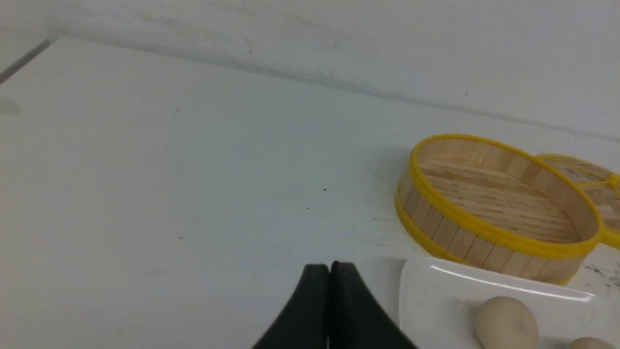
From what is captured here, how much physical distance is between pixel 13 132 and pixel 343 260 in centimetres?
39.5

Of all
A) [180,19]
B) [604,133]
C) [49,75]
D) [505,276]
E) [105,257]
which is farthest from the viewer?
[604,133]

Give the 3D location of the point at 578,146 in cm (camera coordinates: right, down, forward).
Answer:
(49.7, -6.2, 82.3)

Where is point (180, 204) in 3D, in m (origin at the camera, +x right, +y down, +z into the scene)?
(-0.137, 0.025, 0.458)

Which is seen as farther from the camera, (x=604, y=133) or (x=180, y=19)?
(x=604, y=133)

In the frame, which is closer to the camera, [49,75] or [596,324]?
[596,324]

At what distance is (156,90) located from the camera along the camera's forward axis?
2.135 feet

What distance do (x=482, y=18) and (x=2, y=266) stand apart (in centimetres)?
73.5

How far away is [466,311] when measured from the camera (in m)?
0.410

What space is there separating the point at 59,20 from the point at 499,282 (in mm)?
773

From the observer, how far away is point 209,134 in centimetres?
58.3

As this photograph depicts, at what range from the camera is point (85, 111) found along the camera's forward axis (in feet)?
1.845

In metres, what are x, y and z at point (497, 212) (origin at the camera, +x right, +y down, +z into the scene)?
(0.221, 0.039, 0.523)

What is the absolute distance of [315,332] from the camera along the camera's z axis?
3.21 inches

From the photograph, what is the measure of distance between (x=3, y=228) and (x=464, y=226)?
0.425 m

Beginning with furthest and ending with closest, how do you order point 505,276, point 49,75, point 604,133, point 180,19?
point 604,133
point 180,19
point 49,75
point 505,276

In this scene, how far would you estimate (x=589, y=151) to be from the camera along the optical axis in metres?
0.819

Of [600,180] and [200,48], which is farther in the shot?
[200,48]

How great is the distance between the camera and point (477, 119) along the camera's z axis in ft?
2.734

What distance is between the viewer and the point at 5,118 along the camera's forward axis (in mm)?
511

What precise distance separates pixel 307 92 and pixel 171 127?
0.273 meters

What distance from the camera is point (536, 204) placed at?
0.556 meters

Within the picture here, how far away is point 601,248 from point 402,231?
0.274 m
